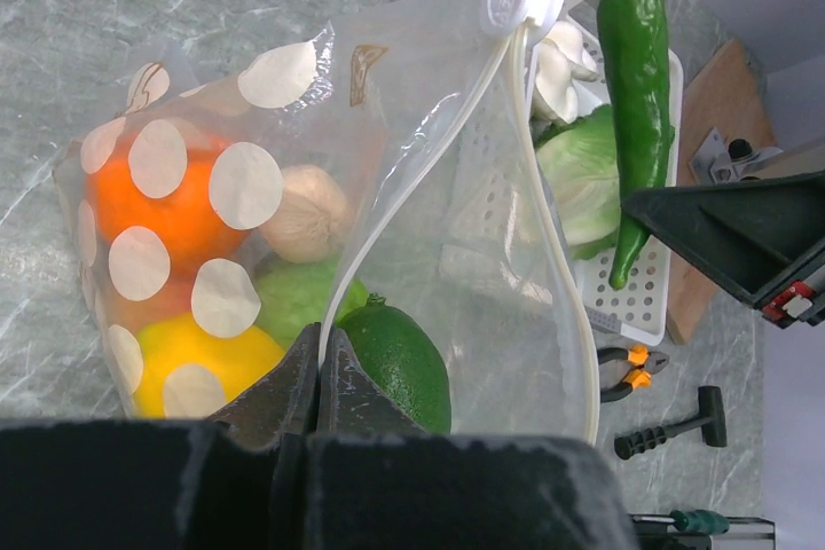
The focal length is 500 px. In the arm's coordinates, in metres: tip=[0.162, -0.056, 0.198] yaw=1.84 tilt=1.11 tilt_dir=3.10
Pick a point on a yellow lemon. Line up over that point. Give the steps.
Yellow lemon: pixel (202, 367)
Going straight down, the gripper lands at: (180, 337)
Gap right in the picture ≈ -0.018 m (measured in the arm's xy plane; from this camera angle, the point appears right of the landing spot)
Gap up in the picture ≈ -0.013 m
Picture right, in the arm's axes = (cos(yaw), sin(yaw)) = (cos(1.84), sin(1.84)) = (-0.266, 0.964)
Picture up, in the arm's axes = (-sin(yaw), cos(yaw)) = (-0.964, -0.266)
Move = gap right × picture right + gap up × picture up = -0.018 × (-0.266, 0.964) + (-0.013) × (-0.964, -0.266) = (0.017, -0.014) m
Goal = tip + move = (0.162, -0.056) + (0.017, -0.014) = (0.179, -0.070) m
Length of the move = √(0.017² + (-0.014)²) = 0.022 m
Lined up already (within 0.02 m)? 0.022 ≥ 0.02, so no
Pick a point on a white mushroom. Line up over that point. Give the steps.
White mushroom: pixel (554, 100)
Going straight down, the gripper lands at: (180, 337)
Gap right in the picture ≈ 0.281 m
Gap up in the picture ≈ 0.204 m
Picture right, in the arm's axes = (cos(yaw), sin(yaw)) = (cos(1.84), sin(1.84)) = (-0.266, 0.964)
Picture up, in the arm's axes = (-sin(yaw), cos(yaw)) = (-0.964, -0.266)
Move = gap right × picture right + gap up × picture up = 0.281 × (-0.266, 0.964) + 0.204 × (-0.964, -0.266) = (-0.271, 0.217) m
Goal = tip + move = (0.162, -0.056) + (-0.271, 0.217) = (-0.109, 0.161) m
Length of the move = √((-0.271)² + 0.217²) = 0.347 m
Lined up already (within 0.02 m)? 0.347 ≥ 0.02, so no
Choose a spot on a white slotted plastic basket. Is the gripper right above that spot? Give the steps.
White slotted plastic basket: pixel (630, 308)
Going straight down, the gripper lands at: (180, 337)
Gap right in the picture ≈ 0.398 m
Gap up in the picture ≈ 0.031 m
Picture right, in the arm's axes = (cos(yaw), sin(yaw)) = (cos(1.84), sin(1.84)) = (-0.266, 0.964)
Picture up, in the arm's axes = (-sin(yaw), cos(yaw)) = (-0.964, -0.266)
Move = gap right × picture right + gap up × picture up = 0.398 × (-0.266, 0.964) + 0.031 × (-0.964, -0.266) = (-0.136, 0.375) m
Goal = tip + move = (0.162, -0.056) + (-0.136, 0.375) = (0.026, 0.319) m
Length of the move = √((-0.136)² + 0.375²) = 0.399 m
Lined up (within 0.02 m)? 0.399 ≥ 0.02, so no
